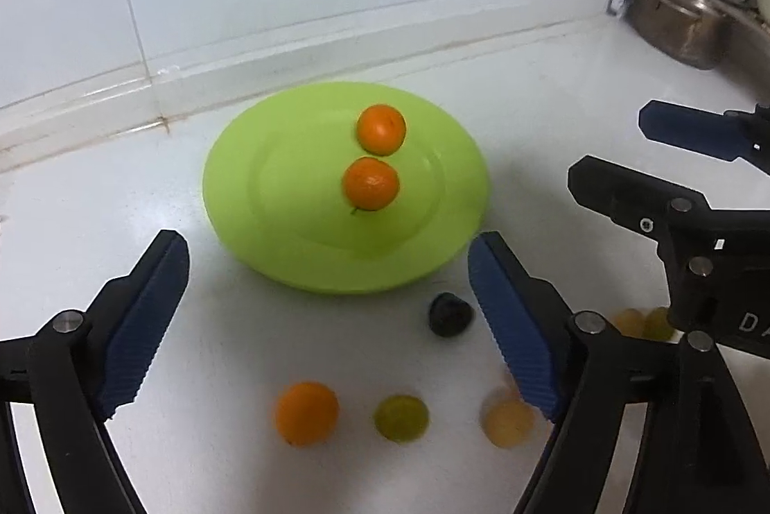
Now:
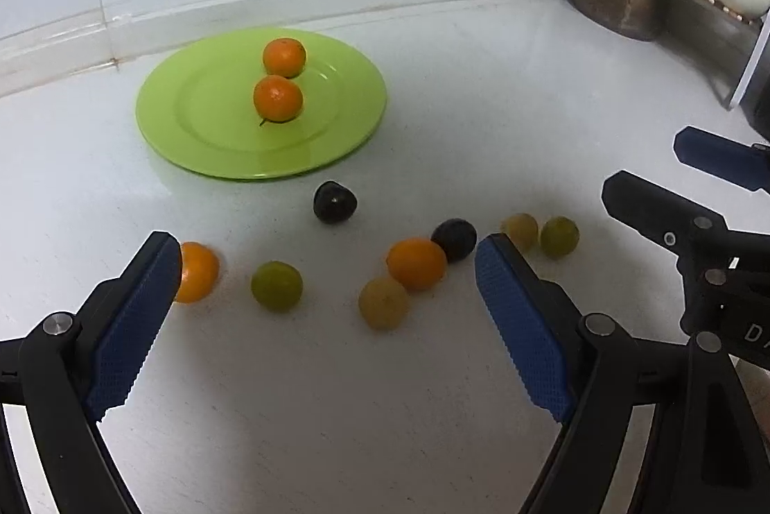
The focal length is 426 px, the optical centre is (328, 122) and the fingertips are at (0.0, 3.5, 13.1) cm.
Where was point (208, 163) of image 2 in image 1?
[296, 269]
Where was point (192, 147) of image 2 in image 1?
[274, 246]
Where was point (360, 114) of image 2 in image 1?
[463, 198]
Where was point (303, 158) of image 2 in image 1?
[408, 263]
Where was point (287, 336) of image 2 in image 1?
[408, 459]
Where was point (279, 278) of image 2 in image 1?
[406, 413]
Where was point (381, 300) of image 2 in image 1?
[513, 426]
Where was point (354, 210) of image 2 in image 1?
[472, 321]
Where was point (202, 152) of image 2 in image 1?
[286, 254]
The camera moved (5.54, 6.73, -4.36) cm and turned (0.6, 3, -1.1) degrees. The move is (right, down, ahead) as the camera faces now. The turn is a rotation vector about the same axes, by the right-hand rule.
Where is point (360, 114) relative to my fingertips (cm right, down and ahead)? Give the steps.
Match in image 1: (463, 198)
Lens distortion: small
With the camera's turn undone = (463, 198) rotated by (-0.6, -3, 1.1) degrees = (438, 204)
Disparity in y = 204 - 114 = 90 px
Pixels from centre = 204 - 122 = 82 px
Depth = (focal length * move down - pixels from centre * move ahead) / disparity = (426 * 6.73 - 82 * (-4.36)) / 90 = (2866.98 - (-357.52)) / 90 = 3224.5 / 90 = 35.8 cm
Right of the camera = (x - centre x) * depth / focal length = (360 - 328) * 35.8 / 426 = 2.7 cm
Down from the camera = (y - centre y) * depth / focal length = (114 - 122) * 35.8 / 426 = -0.7 cm
Offset = (right, down, depth) - fingertips = (2.7, -0.7, 35.8) - (0.0, 3.5, 13.1) = (2.7, -4.2, 22.7) cm
If I closed now, would that point be between the fingertips? no
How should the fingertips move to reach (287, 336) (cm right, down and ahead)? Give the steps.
Match in image 1: (408, 459)
Lens distortion: too large to triangulate
Depth: about 21.4 cm
Right of the camera: about -2.2 cm
Down from the camera: about 11.8 cm
Offset = (right, down, depth) - fingertips = (-2.2, 11.8, 21.4) - (0.0, 3.5, 13.1) = (-2.2, 8.3, 8.3) cm
If I closed now, would that point be between the fingertips? no
